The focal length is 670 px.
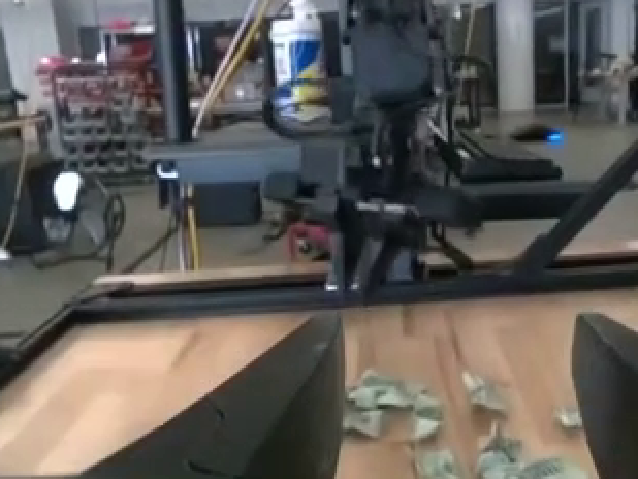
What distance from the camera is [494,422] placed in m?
0.402

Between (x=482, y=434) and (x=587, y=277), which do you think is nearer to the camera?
(x=482, y=434)

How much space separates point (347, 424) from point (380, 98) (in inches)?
9.42

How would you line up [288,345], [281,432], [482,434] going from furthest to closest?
[482,434]
[288,345]
[281,432]

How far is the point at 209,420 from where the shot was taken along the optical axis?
71mm

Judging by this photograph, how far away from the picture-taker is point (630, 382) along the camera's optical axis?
8.0 centimetres

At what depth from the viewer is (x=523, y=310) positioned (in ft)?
1.774

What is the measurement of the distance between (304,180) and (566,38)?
134.02 inches

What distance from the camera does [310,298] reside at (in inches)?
23.54

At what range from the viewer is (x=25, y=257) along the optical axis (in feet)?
10.861

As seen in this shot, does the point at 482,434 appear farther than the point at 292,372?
Yes

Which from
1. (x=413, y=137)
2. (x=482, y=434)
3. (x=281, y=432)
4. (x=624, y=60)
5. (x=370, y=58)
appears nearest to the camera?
(x=281, y=432)

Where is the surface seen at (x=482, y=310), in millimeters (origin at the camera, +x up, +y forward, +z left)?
(-60, 549, -137)

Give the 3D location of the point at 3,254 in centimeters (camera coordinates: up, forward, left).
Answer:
(-7.0, 331.2, 145.8)

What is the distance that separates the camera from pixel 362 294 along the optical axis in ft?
1.913

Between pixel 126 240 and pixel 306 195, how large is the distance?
9.262 ft

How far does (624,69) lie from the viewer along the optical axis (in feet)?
10.988

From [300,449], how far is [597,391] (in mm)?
43

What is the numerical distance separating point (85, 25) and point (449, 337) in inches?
158.17

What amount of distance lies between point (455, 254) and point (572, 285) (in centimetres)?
11.9

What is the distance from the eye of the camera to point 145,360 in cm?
52.9

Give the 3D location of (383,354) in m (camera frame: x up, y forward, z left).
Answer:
(-0.085, 0.500, -0.049)

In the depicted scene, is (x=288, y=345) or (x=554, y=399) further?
(x=554, y=399)
